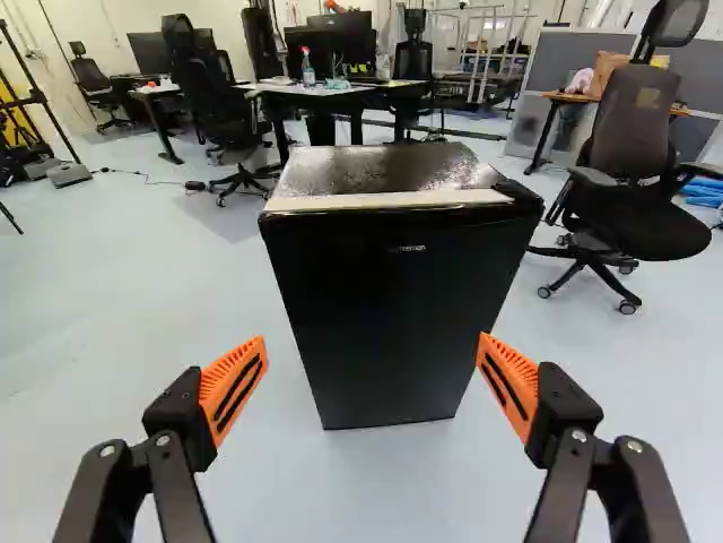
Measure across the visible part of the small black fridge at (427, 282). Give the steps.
True size ≈ 46.0 cm
Opposite edges: (279, 290), (512, 278)
Size in pixels = √((512 − 279)² + (290 − 278)²) = 233 px
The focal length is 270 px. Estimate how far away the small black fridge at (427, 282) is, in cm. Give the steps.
Distance = focal length × true size ÷ size in pixels = 270 × 46.0 ÷ 233 = 53.3 cm
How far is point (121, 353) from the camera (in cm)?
119.4
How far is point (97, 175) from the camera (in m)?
3.182
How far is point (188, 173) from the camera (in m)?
3.137
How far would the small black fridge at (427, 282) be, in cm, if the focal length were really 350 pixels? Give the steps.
Distance = focal length × true size ÷ size in pixels = 350 × 46.0 ÷ 233 = 69.1 cm
